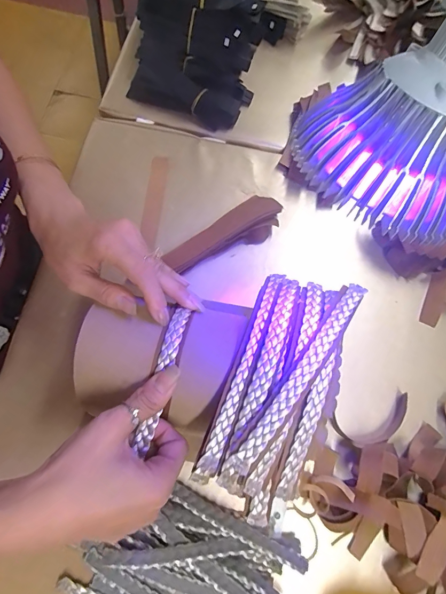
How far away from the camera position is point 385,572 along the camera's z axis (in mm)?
341

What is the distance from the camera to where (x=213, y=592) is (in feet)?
0.998

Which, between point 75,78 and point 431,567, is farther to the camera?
point 75,78

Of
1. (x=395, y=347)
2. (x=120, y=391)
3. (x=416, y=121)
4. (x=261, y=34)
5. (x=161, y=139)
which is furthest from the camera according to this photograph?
(x=261, y=34)

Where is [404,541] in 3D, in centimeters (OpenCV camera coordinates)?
(16.8, 22.6, 33.8)

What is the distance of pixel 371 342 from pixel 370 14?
1.568 ft

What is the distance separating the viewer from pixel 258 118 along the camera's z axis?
1.561ft

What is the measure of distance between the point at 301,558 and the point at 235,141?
46.1 centimetres

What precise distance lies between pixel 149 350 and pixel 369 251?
0.974 feet

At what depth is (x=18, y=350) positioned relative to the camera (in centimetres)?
36.1

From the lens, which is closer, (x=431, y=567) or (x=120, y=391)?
(x=120, y=391)

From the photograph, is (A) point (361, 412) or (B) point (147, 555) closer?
(B) point (147, 555)

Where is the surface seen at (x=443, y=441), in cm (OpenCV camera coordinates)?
(22.9, 14.9, 37.6)

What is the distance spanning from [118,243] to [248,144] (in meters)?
0.278

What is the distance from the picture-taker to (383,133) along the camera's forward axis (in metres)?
0.136

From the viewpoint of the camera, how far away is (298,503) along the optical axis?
1.152 ft

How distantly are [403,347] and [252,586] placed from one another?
0.275 meters

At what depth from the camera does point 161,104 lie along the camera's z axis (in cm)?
45.9

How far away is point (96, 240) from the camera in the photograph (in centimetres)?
26.0

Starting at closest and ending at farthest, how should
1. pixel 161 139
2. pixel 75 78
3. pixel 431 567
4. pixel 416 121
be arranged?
1. pixel 416 121
2. pixel 431 567
3. pixel 161 139
4. pixel 75 78

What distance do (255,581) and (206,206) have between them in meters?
0.372

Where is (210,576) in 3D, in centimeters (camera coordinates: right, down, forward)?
(-1.1, 23.5, 30.8)

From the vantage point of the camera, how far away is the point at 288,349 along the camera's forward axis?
0.875 feet
